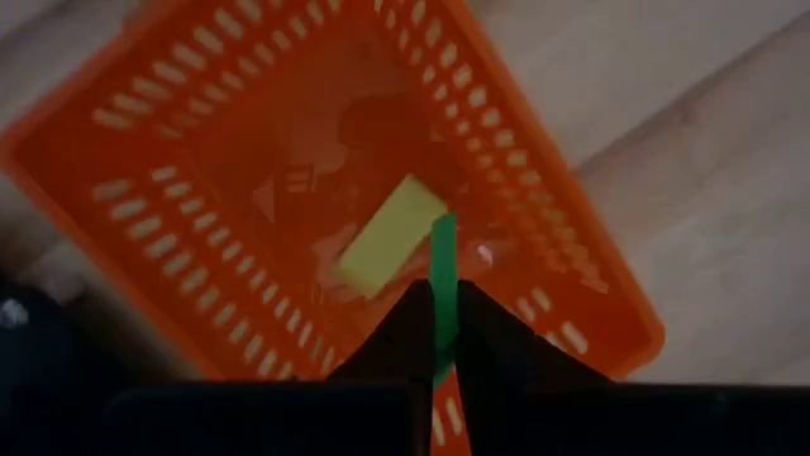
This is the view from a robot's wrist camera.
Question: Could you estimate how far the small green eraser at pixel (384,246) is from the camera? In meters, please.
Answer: Approximately 0.152m.

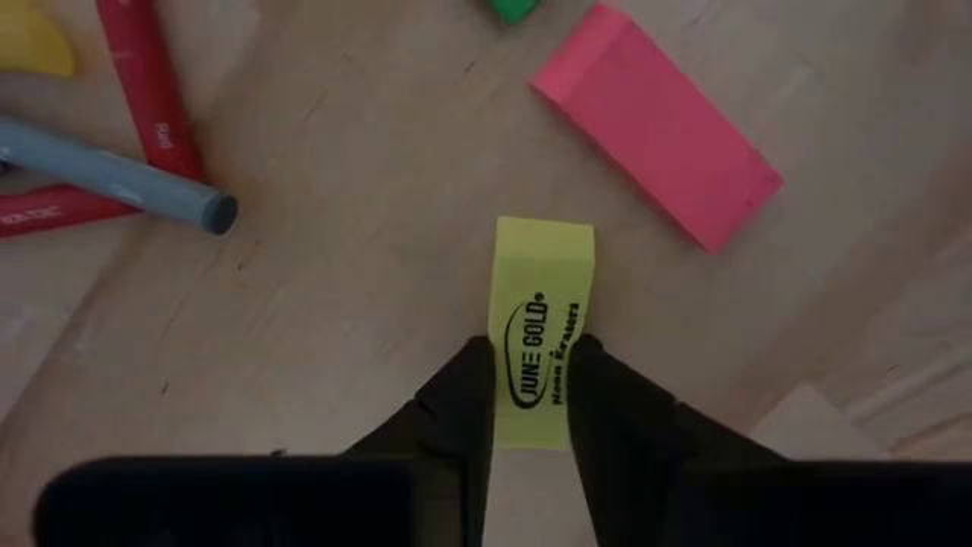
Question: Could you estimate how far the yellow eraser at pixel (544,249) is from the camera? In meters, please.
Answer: Approximately 0.094m.

